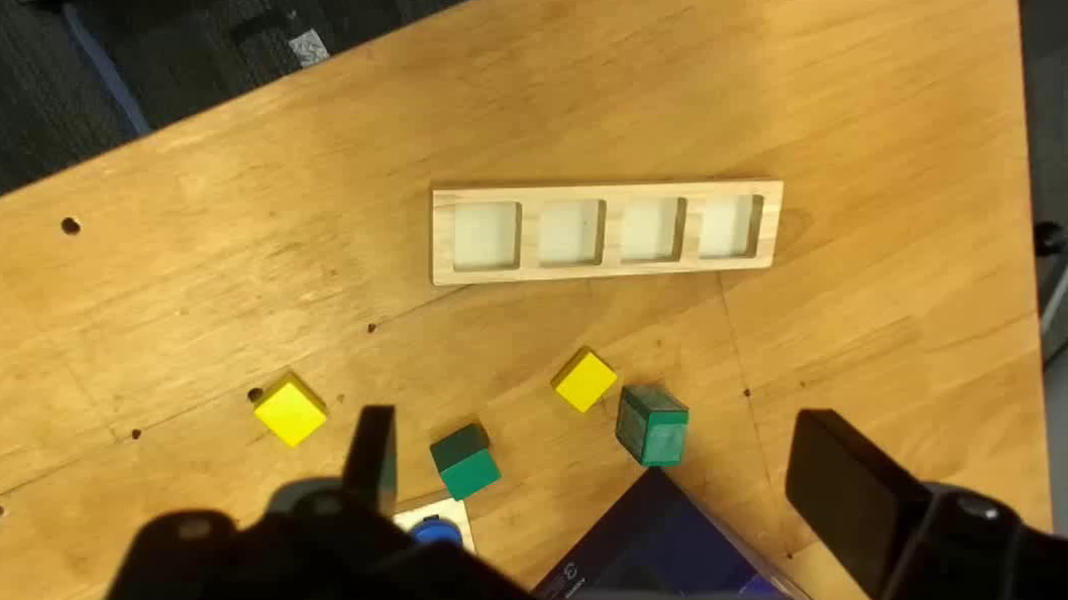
Q1. Set the gripper width for the tray at pixel (443, 236): how wide is it?
A1. My estimate is 5.4 centimetres.

Q2. Which is farther from the spot the photo was taken from, the tray at pixel (443, 236) or the table at pixel (869, 312)?
A2. I think the table.

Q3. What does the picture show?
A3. A robot gripper is over a wooden table with yellow and green blocks, a wooden tray with four compartments, and a dark blue box.

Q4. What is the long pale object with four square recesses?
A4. It is a wooden tray with four compartments.

Q5. I'm wondering whether the green block at pixel (653, 428) is less wide than 9.1 centimetres. Answer yes or no.
A5. Yes

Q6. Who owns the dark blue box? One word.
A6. Unknown

